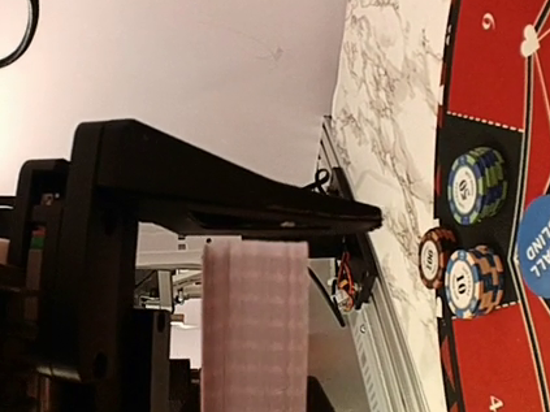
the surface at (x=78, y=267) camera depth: 4.0 inches.
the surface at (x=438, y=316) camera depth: 11.9 inches.
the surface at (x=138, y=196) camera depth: 4.5 inches.
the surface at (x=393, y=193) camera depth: 15.9 inches.
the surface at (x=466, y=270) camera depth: 9.4 inches.
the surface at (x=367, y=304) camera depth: 18.6 inches.
